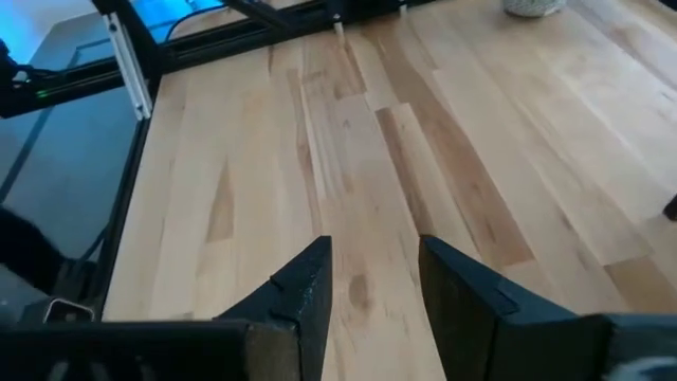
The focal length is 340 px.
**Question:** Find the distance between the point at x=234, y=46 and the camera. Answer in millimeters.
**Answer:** 562 millimeters.

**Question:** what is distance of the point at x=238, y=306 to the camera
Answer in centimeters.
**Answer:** 6.2 centimeters.

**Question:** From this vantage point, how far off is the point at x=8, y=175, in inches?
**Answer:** 19.0 inches.

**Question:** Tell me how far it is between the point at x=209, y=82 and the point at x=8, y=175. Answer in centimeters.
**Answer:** 30.9 centimeters.

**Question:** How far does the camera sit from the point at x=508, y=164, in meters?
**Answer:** 0.348 meters.

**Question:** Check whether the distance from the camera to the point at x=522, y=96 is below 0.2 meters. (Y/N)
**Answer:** N.

